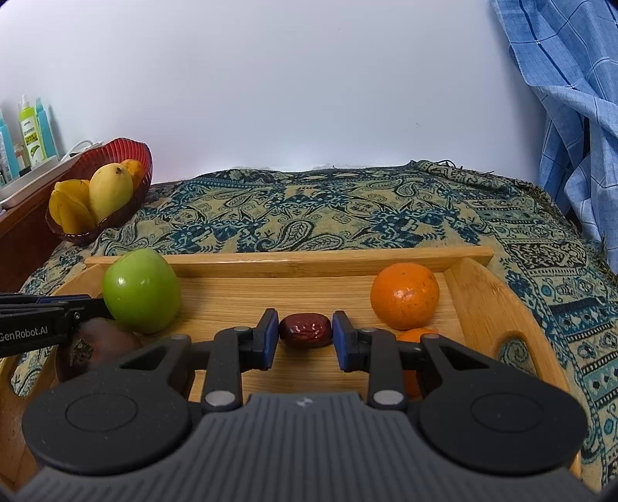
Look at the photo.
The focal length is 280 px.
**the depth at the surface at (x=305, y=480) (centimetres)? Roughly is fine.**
That's 3 centimetres.

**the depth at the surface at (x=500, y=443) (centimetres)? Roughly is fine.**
That's 4 centimetres.

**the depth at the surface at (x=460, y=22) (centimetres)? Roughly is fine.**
That's 35 centimetres.

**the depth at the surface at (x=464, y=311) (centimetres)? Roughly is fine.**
That's 17 centimetres.

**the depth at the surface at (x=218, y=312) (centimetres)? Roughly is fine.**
That's 20 centimetres.

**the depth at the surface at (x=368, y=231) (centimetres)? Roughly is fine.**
That's 28 centimetres.

